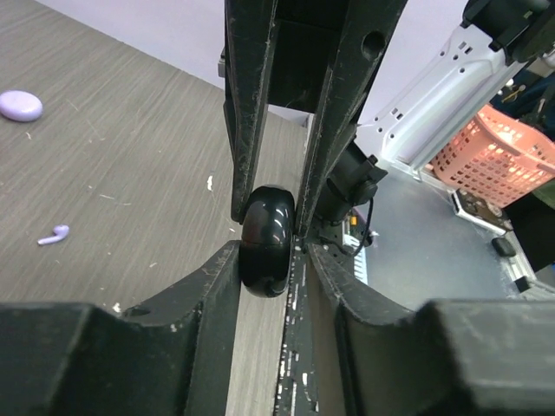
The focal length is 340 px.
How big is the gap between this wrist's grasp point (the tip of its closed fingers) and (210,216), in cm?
35.4

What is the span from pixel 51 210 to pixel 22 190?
0.137ft

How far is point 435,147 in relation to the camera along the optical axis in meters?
0.800

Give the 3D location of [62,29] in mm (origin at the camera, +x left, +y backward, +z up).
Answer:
(396, -619, 331)

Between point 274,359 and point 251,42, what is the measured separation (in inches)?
14.12

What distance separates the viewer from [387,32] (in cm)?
12.2

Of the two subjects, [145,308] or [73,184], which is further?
[73,184]

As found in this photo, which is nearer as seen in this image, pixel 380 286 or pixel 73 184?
pixel 73 184

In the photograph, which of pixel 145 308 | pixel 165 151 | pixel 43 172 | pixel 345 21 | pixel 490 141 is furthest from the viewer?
pixel 490 141

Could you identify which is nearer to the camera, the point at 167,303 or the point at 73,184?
the point at 167,303

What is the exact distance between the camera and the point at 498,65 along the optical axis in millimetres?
395

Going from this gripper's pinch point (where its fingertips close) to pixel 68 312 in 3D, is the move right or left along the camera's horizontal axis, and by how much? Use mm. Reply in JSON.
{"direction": "left", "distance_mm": 19}

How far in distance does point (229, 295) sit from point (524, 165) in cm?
93.3

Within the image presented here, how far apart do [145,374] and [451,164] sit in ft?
3.043

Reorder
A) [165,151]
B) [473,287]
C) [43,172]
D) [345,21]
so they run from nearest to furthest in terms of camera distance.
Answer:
[345,21] < [43,172] < [165,151] < [473,287]

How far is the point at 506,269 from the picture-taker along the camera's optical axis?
73.1cm

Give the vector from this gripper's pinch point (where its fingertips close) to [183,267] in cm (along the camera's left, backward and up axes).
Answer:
(11.5, -27.2, -5.5)

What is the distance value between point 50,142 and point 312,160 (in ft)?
1.497

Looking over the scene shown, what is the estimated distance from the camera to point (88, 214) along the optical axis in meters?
0.411

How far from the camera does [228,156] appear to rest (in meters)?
0.589

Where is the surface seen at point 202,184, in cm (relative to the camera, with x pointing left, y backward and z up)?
(11.5, -52.3, 3.9)

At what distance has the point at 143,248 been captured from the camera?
0.415 meters

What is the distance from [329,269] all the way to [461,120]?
0.777 metres

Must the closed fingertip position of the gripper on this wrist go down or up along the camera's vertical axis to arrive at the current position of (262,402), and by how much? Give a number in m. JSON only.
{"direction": "down", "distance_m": 0.189}

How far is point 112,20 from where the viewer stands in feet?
2.249

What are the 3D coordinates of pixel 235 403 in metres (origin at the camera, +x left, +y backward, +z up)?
(0.011, -0.089, -0.051)

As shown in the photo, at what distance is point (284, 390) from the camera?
376mm
